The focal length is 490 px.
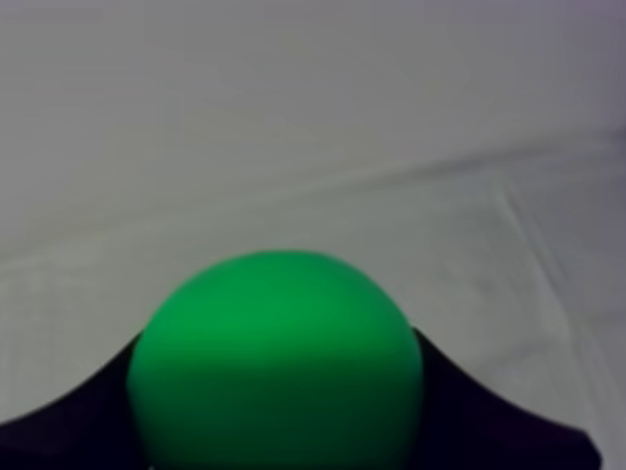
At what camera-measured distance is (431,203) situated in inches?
18.59

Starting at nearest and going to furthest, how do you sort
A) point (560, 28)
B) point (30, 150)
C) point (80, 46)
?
point (80, 46)
point (30, 150)
point (560, 28)

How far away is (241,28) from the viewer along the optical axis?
34.5cm

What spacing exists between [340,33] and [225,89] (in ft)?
0.346

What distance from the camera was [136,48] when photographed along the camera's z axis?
0.333m

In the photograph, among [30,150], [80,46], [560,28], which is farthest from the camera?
[560,28]

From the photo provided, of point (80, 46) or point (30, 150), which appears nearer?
point (80, 46)

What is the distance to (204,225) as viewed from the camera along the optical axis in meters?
0.457

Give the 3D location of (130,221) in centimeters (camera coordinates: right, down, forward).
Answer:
(-18.1, -1.3, 46.1)

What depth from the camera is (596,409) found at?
1.150 ft

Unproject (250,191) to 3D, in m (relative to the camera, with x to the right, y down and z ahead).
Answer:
(-0.061, -0.043, 0.476)

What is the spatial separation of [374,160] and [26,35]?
343mm

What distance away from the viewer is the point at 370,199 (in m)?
0.476

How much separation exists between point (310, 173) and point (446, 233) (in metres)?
0.146

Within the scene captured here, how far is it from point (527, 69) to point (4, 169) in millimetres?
516

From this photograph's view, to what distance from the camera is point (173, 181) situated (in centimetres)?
45.0

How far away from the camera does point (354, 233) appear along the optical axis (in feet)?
1.489

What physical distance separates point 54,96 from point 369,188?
12.07 inches

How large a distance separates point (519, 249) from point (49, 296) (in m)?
0.455

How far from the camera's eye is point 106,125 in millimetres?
378

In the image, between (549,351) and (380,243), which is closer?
(549,351)

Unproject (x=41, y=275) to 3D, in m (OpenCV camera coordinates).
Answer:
(-0.269, 0.040, 0.428)

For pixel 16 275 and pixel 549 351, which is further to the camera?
pixel 16 275
